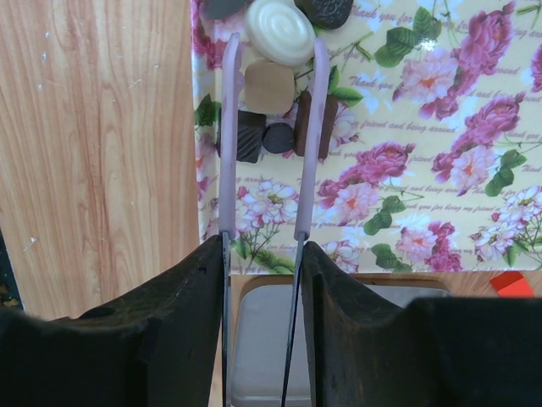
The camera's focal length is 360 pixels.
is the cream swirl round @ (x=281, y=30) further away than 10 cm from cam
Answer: yes
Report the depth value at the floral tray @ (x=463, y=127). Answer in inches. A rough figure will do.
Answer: around 9 in
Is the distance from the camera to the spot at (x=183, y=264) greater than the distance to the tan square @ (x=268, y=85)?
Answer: no
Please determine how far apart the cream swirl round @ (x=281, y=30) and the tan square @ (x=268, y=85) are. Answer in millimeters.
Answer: around 32 mm
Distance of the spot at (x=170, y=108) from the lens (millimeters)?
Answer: around 208 mm
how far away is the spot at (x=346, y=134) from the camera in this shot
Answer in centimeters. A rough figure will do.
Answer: around 22 cm
